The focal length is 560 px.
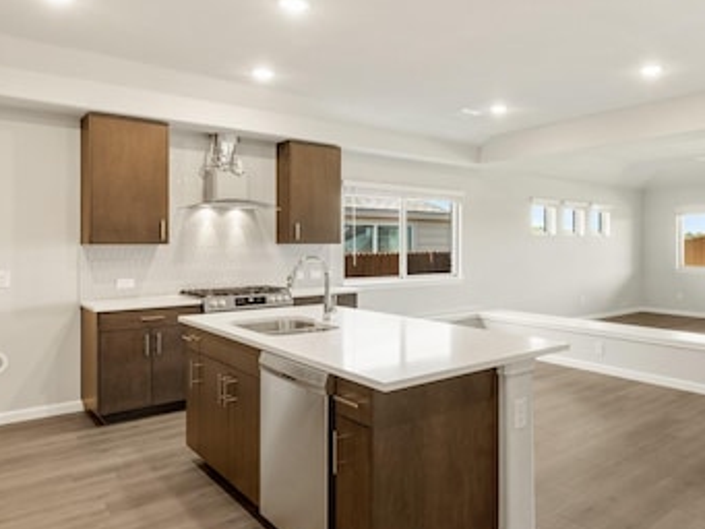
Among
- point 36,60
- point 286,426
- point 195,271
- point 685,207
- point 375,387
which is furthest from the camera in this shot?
point 685,207

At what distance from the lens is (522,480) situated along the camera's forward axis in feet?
7.61

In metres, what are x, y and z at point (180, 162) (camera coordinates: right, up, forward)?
(-1.41, 0.91, 5.32)

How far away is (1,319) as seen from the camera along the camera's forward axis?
15.6 feet

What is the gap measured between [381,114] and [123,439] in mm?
3482

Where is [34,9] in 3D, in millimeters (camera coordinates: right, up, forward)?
(-1752, 1472, 3641)

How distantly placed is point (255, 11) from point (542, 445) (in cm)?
318

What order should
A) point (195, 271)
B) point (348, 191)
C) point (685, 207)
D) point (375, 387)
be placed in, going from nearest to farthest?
point (375, 387), point (195, 271), point (348, 191), point (685, 207)

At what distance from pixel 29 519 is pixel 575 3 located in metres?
3.80

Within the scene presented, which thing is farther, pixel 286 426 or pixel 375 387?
pixel 286 426

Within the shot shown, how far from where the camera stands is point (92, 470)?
3.72 metres

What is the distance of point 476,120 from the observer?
5.75m

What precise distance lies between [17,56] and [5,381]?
90.7 inches

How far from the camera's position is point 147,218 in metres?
4.84

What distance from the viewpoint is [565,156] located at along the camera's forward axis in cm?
592

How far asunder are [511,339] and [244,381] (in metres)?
1.31

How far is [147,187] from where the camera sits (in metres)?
4.81

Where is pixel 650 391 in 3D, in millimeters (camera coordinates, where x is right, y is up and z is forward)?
(2606, -1121, 4549)

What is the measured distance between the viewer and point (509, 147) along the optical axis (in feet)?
21.0

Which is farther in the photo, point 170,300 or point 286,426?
point 170,300

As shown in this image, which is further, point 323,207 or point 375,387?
point 323,207

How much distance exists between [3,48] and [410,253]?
4.26 m

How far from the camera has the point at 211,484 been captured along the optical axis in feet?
11.1
